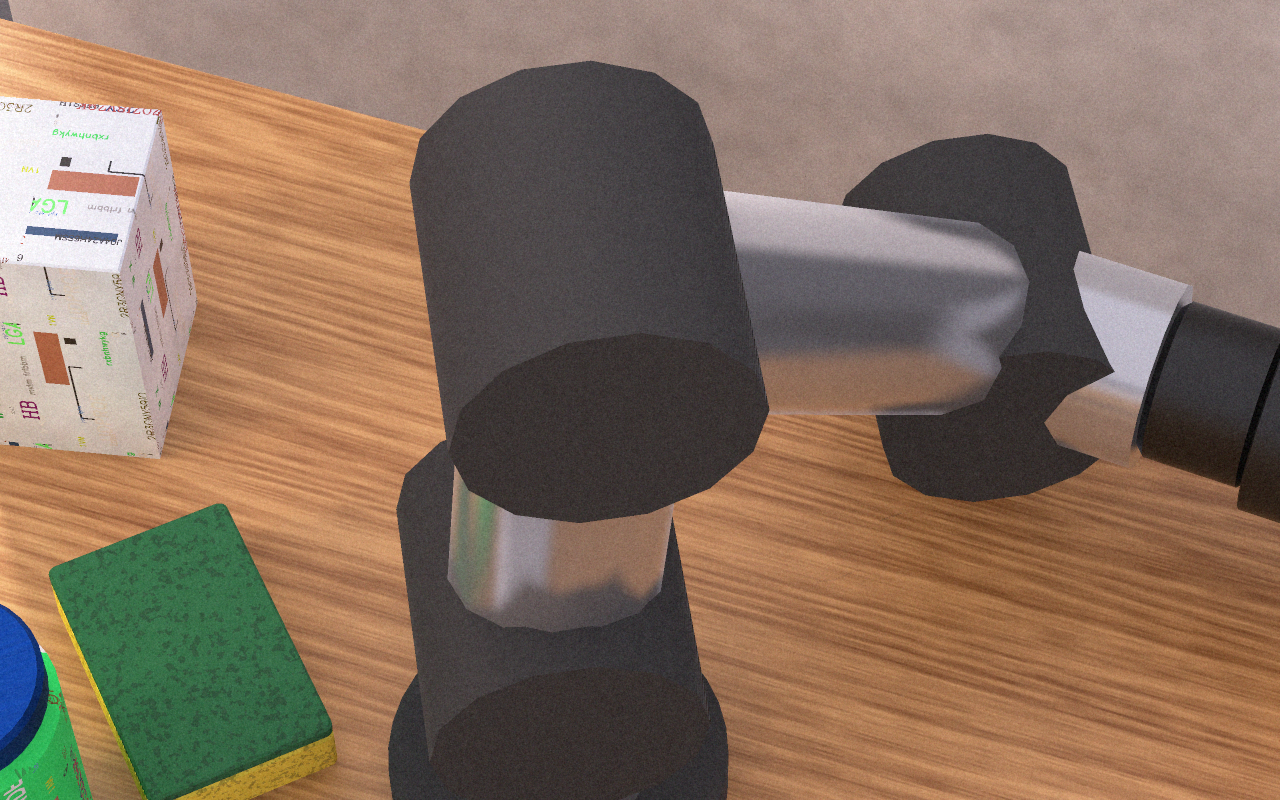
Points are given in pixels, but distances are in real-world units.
**How far off is point x=776, y=379 from point x=685, y=444? Tell me briefly.**
Point x=685, y=444 and point x=776, y=379 sit about 0.08 m from each other.

**How far off is point x=115, y=447 from the sponge @ x=193, y=662? Use a full sentence.**
The sponge @ x=193, y=662 and point x=115, y=447 sit about 0.12 m from each other.

**How far off is point x=111, y=165 from point x=625, y=697? Tell me briefly.**
Point x=625, y=697 and point x=111, y=165 sit about 0.31 m from each other.

**How far off is point x=16, y=665 from point x=11, y=57? Tell me briefly.**
Point x=11, y=57 and point x=16, y=665 sit about 0.41 m from each other.

**Can you tell how far the sponge @ x=193, y=662 is from the camera? Tell me briefly.**
The depth of the sponge @ x=193, y=662 is 1.27 m.

**Looking at this photo, what's the depth of point x=625, y=697? Tell me briefly.**
The distance from the camera to point x=625, y=697 is 1.12 m.

**Which is farther out, point x=16, y=665 or point x=11, y=57? Use a full sentence.**
Checking point x=16, y=665 against point x=11, y=57, the farther from the camera turns out to be point x=11, y=57.

**does point x=115, y=447 exceed 0.6 m in distance from the camera
Write 1 for yes and 0 for no.**
1

